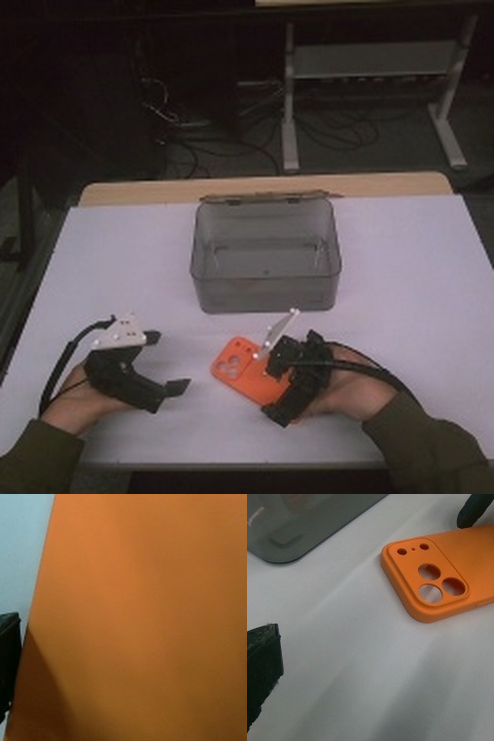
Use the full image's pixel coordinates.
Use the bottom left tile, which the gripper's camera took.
**So is the flat orange silicone phone case at 153,612 further from the camera than 0.21 m, would you say?**
No

**More than 0.19 m between the camera and pixel 39,621?**
No

**Find the depth of pixel 237,574. (in metres)**
0.090 m

**From the camera, how far is pixel 100,582 (metres)?**
0.091 m

